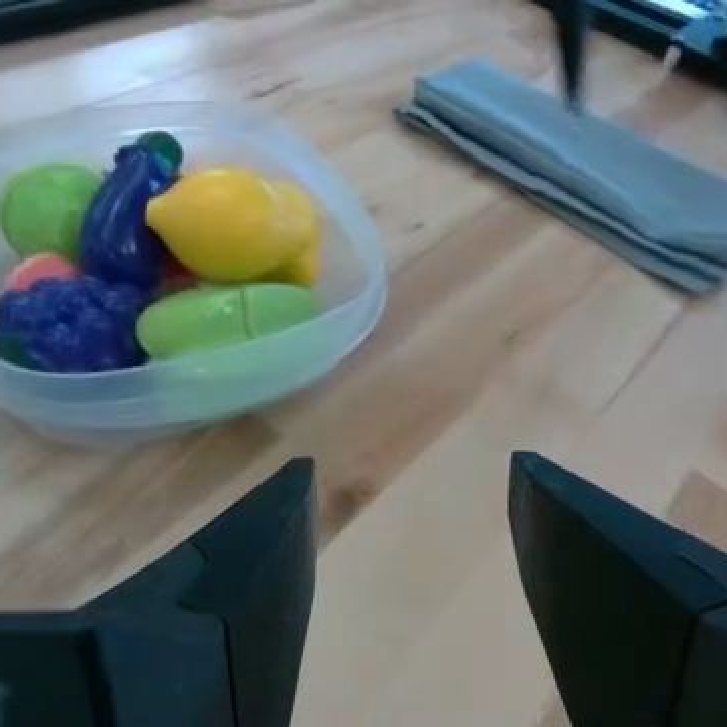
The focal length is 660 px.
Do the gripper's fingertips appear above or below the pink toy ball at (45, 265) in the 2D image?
In the 2D image, the gripper's fingertips are below the pink toy ball at (45, 265).

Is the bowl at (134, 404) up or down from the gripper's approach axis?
In the gripper's own frame, pointing straight at the bowl at (134, 404) requires the gripper to move down.

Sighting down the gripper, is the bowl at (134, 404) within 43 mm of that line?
No.

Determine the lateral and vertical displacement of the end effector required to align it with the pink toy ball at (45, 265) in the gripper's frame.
Approximately 128 mm to the left and 8 mm up.

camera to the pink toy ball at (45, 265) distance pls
It's 250 mm away.

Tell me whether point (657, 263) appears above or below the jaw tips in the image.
In the image, point (657, 263) is above the jaw tips.

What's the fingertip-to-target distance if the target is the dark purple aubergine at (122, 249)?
182 mm from the fingertips.

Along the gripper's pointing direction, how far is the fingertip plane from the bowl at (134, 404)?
The bowl at (134, 404): 92 mm.

